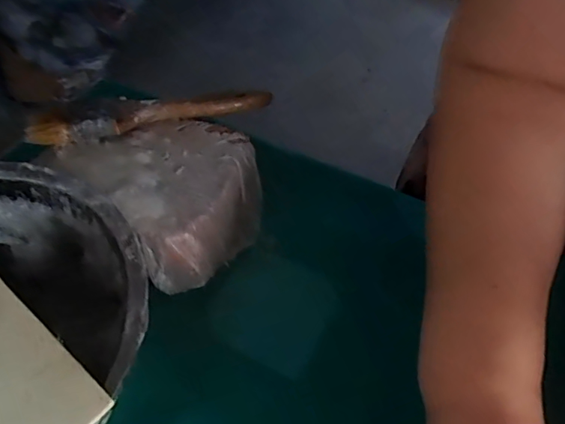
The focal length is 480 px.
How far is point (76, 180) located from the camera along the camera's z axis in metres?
0.304

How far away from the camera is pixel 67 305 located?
320 millimetres

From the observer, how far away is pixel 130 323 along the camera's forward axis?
242 millimetres

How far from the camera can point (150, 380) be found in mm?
292

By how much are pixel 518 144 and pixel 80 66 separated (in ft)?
5.276

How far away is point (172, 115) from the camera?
0.371 metres

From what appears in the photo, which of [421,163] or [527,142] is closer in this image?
[527,142]

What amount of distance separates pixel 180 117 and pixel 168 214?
9.9 cm

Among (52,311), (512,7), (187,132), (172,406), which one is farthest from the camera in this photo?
(187,132)

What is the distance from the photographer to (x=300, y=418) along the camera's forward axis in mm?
293

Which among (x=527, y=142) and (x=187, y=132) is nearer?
(x=527, y=142)

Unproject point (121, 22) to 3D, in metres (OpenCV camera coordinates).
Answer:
(-0.544, -0.641, 1.629)

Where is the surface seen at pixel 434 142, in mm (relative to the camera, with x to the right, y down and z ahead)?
(88, -40, 280)

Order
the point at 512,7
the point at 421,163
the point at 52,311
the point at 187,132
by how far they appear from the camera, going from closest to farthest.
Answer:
1. the point at 512,7
2. the point at 52,311
3. the point at 187,132
4. the point at 421,163

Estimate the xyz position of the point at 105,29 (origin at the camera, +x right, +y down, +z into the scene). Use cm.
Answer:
(-57.4, -59.1, 155.9)

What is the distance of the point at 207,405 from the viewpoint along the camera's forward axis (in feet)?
0.962

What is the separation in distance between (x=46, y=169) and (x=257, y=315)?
0.166 meters

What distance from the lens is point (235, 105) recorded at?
37.7 centimetres

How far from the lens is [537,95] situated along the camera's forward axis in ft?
0.831

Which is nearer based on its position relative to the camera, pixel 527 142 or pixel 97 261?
pixel 527 142

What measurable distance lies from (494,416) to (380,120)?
1.492 meters

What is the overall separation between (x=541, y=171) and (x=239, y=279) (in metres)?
0.201

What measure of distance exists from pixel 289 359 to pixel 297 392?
2.1 centimetres
